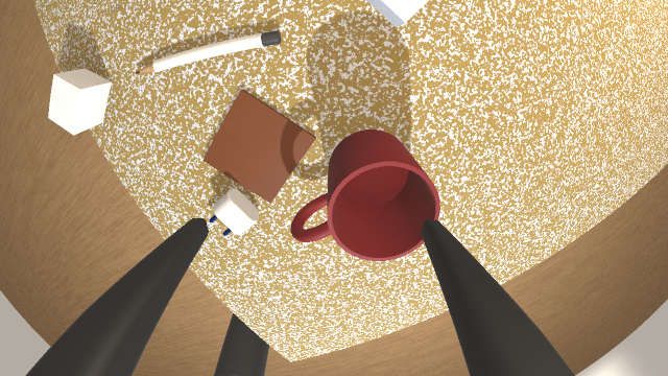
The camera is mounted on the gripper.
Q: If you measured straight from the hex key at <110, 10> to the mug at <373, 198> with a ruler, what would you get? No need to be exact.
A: Looks like 0.32 m.
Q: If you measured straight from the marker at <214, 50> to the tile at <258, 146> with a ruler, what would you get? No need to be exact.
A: Looks like 0.09 m.
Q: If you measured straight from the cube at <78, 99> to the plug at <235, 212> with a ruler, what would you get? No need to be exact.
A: Looks like 0.18 m.
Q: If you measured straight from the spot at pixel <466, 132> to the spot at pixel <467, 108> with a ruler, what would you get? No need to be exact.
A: Looks like 0.02 m.
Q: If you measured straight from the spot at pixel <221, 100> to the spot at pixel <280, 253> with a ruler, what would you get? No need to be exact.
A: Looks like 0.16 m.
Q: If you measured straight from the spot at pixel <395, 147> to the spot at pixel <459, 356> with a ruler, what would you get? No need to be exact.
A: Looks like 2.06 m.
